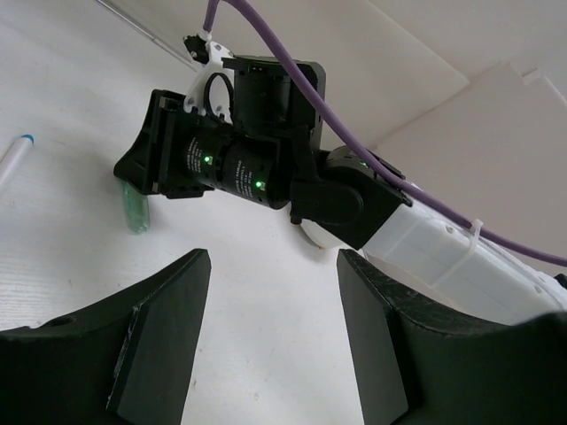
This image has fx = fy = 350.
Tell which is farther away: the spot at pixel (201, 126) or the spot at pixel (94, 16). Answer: The spot at pixel (94, 16).
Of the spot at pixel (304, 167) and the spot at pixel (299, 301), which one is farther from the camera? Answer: The spot at pixel (299, 301).
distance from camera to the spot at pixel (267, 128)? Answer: 266 millimetres.
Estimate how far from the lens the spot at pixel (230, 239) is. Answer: 488 millimetres.
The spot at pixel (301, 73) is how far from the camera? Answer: 234 millimetres.
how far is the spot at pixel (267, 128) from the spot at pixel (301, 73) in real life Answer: 50 millimetres.
